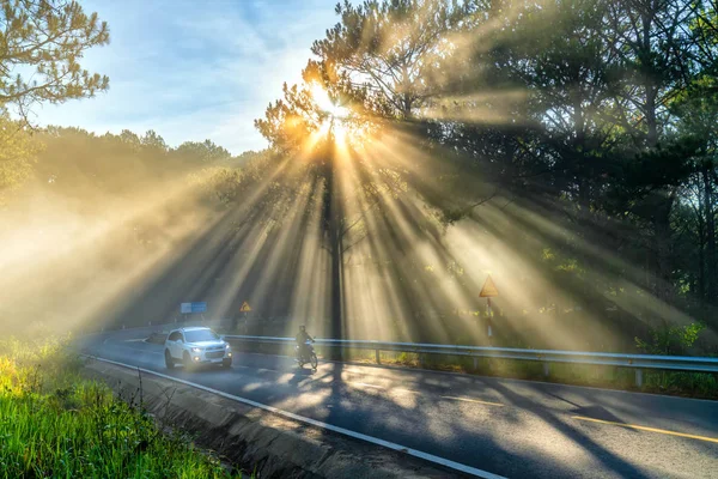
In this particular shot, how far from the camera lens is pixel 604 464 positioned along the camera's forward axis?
7250 millimetres

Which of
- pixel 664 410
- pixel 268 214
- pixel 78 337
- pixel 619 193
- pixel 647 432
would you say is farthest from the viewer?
pixel 78 337

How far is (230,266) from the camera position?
2744 inches

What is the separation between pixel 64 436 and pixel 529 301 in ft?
81.7

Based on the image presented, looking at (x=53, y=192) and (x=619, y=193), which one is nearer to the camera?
(x=619, y=193)

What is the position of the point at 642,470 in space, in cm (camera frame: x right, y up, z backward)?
(348, -283, -692)

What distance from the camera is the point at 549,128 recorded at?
22422mm

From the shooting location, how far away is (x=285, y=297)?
6219 cm

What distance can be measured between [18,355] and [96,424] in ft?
48.7

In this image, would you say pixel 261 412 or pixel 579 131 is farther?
pixel 579 131

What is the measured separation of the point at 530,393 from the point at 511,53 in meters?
14.2

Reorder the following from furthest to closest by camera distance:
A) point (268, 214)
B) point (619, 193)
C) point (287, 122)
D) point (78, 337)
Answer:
1. point (78, 337)
2. point (268, 214)
3. point (287, 122)
4. point (619, 193)

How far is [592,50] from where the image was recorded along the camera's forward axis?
772 inches

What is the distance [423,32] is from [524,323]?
1499 cm

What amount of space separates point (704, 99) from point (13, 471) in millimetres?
24161

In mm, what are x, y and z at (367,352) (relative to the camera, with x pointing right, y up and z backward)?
(416, -5246, -26125)

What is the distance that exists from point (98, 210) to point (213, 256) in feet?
46.2

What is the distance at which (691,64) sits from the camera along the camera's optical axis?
71.6 ft

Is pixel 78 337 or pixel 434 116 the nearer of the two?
pixel 434 116

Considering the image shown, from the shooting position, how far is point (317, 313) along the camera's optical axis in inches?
2192

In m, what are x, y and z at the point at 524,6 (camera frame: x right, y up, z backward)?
(6.60, 9.27, -22.44)

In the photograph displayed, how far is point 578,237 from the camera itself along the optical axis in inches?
931

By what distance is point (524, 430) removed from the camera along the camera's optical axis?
930cm
